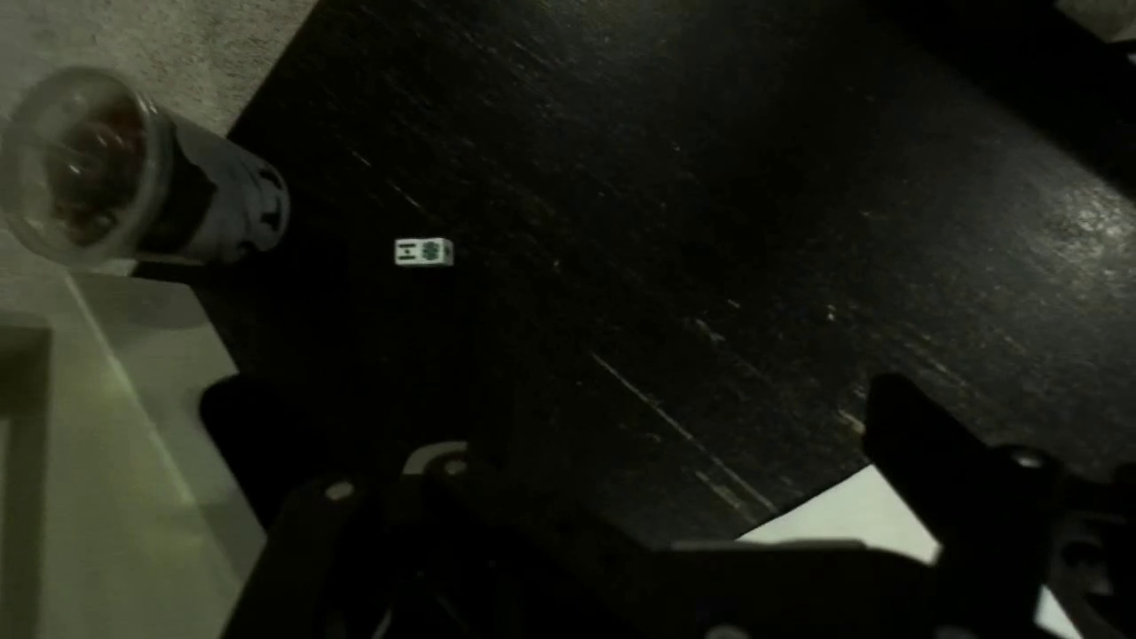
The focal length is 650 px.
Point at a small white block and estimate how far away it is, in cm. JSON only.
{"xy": [424, 252], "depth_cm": 40.3}
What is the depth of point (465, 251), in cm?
40.6
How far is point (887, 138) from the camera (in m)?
0.35
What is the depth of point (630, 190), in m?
0.38
